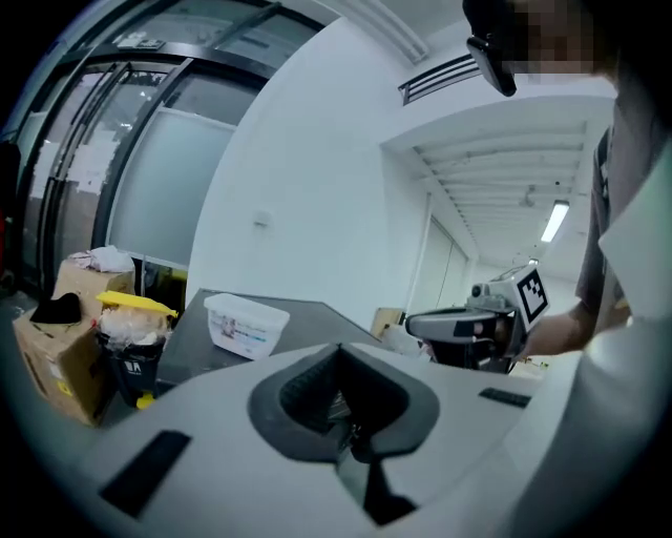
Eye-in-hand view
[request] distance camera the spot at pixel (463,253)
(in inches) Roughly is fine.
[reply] Maybe 149 in.
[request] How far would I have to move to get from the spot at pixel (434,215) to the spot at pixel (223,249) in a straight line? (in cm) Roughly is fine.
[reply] approx 293 cm
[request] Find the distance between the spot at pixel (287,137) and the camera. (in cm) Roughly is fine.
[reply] It's 90 cm away.
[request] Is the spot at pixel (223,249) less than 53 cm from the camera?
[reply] No.
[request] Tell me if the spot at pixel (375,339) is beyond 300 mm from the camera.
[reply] Yes.
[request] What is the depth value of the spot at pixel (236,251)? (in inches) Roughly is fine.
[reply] Depth: 35 in.
